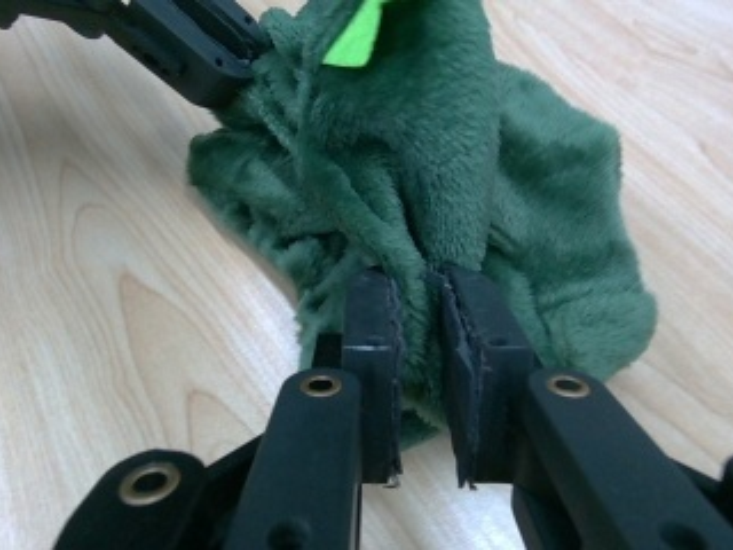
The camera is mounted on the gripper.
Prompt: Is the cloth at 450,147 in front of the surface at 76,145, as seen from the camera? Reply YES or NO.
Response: YES

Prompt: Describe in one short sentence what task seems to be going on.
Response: Robot grippers are handling a fuzzy green cloth item on a wood-grain surface.

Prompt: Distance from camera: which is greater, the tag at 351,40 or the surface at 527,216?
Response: surface at 527,216

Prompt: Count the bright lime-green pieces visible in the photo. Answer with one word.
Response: One

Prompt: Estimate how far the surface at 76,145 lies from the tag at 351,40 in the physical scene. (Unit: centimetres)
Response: 17.8

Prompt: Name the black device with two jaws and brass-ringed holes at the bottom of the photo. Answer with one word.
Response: Gripper

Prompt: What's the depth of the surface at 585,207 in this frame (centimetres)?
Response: 13.1

